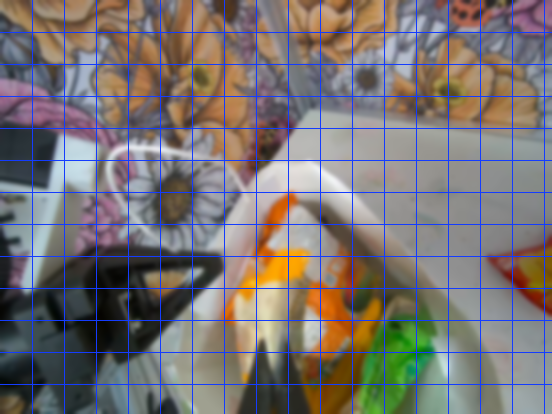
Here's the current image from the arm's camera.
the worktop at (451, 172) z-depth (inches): 16.5
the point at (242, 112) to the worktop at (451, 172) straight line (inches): 18.2
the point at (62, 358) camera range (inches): 4.4
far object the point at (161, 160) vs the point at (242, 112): point at (242, 112)
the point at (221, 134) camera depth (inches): 22.5
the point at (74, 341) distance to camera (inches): 4.5
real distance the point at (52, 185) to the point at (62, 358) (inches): 3.4
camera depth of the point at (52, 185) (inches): 5.1
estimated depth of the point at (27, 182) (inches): 4.9
